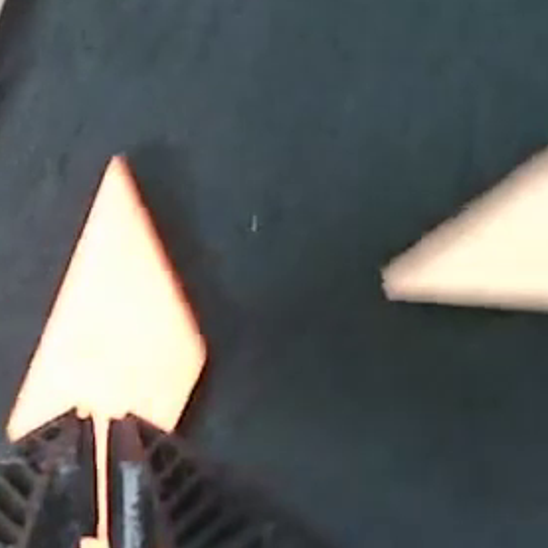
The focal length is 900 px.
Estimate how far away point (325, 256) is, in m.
0.14
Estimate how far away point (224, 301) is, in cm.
14.8
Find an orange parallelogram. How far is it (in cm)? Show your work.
Position in the image: (121, 349)
Edges: (37, 345), (186, 403)
Span in pixels = √((186 - 37)² + (403 - 345)²) = 160 px
True span ≈ 2.7 cm
Depth = focal length · true span / span in pixels = 900 · 2.7 / 160 = 15.2 cm
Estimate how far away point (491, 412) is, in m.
0.15
